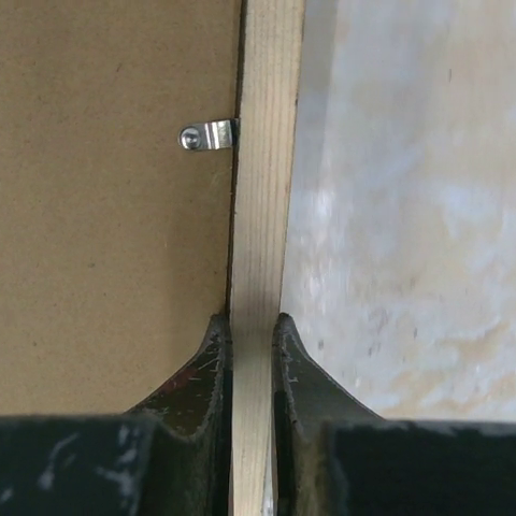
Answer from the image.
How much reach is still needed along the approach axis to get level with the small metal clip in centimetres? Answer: 3.8 cm
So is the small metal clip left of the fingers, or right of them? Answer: left
